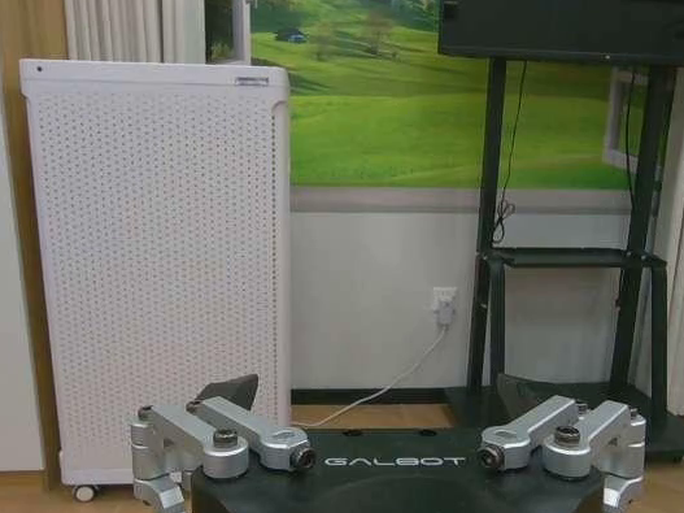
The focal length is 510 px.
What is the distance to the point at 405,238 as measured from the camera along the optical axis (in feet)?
5.597

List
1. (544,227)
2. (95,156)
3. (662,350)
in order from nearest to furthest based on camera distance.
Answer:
(95,156) < (662,350) < (544,227)

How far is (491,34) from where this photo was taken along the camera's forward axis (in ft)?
4.415

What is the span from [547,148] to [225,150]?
1082 millimetres

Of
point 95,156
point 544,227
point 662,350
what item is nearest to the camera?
point 95,156

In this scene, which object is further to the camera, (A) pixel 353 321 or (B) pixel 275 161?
(A) pixel 353 321

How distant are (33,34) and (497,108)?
1.230m

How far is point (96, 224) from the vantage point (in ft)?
3.730

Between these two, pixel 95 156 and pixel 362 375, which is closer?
pixel 95 156

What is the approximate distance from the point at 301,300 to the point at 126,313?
0.663m

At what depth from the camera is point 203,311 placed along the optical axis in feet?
3.891

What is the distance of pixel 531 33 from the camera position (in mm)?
1353

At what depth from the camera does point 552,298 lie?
1.765 metres

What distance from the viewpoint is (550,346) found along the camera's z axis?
180.0cm

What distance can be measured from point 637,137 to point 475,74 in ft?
1.919

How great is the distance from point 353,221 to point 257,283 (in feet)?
1.926

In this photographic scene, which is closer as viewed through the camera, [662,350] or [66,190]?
[66,190]

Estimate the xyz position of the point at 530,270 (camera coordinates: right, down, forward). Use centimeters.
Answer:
(64.8, 5.0, 174.1)

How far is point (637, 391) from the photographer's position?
67.54 inches

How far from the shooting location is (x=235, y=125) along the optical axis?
111.2cm

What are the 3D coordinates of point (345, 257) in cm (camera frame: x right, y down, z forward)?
(1.4, 0.5, 171.2)

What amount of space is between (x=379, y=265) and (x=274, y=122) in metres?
0.732

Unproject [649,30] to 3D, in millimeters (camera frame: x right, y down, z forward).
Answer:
(840, -617, 1375)
